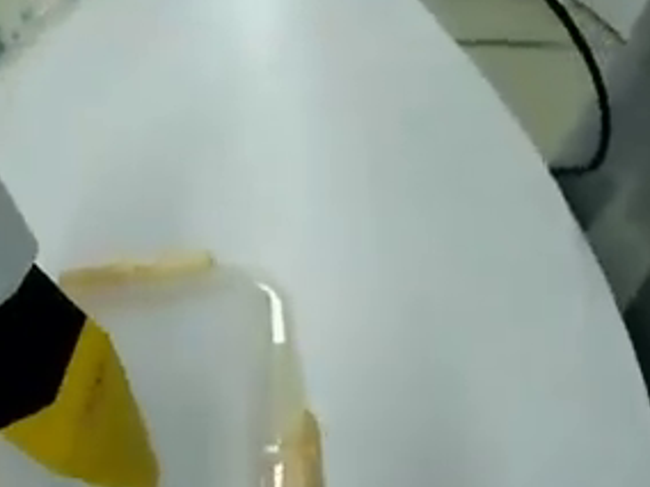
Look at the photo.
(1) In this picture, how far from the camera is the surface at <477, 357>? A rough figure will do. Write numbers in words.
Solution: two hundred fifteen millimetres
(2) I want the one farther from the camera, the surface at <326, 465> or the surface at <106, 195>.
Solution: the surface at <106, 195>
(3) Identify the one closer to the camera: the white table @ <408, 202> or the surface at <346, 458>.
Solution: the surface at <346, 458>
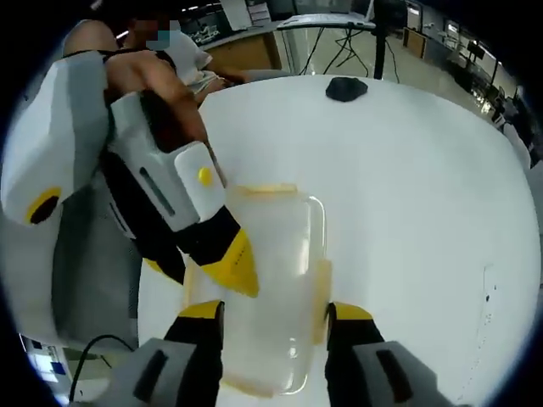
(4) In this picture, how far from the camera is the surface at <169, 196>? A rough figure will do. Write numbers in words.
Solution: sixty-three millimetres
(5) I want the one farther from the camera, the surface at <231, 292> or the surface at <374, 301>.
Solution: the surface at <231, 292>
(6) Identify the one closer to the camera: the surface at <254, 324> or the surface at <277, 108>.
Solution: the surface at <254, 324>
